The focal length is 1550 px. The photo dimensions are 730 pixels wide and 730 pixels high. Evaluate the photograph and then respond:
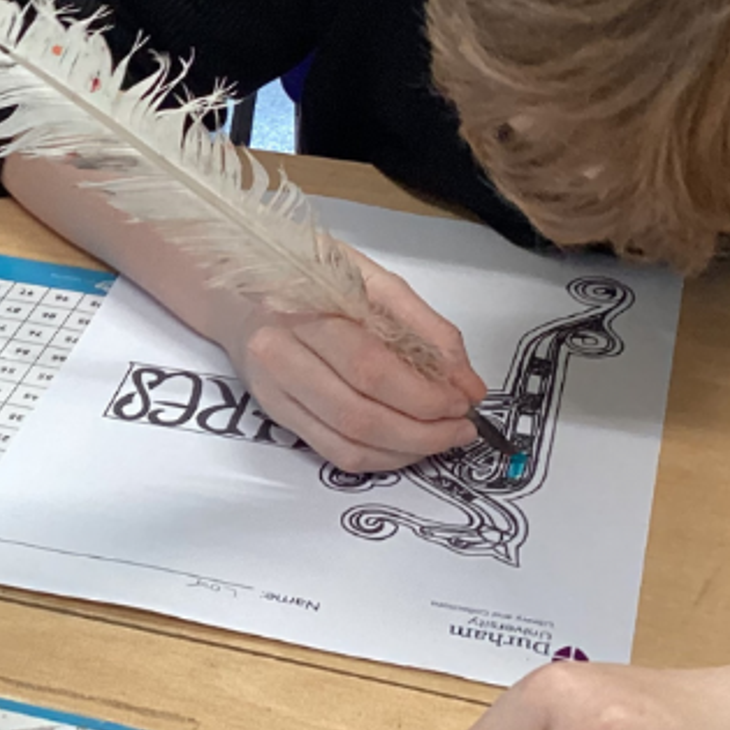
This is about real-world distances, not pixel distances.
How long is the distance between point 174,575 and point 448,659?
0.13m

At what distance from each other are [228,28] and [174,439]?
391mm

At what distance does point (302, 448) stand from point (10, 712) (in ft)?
0.74

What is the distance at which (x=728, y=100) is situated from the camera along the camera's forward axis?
619mm

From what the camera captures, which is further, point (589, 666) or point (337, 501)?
point (337, 501)

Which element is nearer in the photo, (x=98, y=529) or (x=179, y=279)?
(x=98, y=529)

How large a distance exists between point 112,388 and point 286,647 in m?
0.23

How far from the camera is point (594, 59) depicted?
64 centimetres

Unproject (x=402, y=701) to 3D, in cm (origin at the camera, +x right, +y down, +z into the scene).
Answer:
(2, 14, 68)

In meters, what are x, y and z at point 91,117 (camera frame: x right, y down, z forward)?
(-0.15, -0.13, 0.82)

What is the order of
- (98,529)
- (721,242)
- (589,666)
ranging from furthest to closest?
(721,242) → (98,529) → (589,666)

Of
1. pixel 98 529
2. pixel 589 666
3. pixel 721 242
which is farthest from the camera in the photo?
pixel 721 242

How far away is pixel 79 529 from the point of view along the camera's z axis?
763 mm

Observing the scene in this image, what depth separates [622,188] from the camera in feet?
2.22

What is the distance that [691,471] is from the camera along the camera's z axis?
0.82 metres

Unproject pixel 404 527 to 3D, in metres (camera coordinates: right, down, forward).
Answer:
(0.02, 0.08, 0.78)

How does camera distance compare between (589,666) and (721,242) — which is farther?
(721,242)

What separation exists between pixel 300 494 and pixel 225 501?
4 cm

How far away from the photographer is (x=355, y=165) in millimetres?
1092

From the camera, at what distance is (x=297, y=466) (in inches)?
32.1

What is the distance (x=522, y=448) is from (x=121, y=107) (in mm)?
282

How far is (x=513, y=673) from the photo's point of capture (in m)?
0.70

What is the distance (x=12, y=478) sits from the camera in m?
0.79
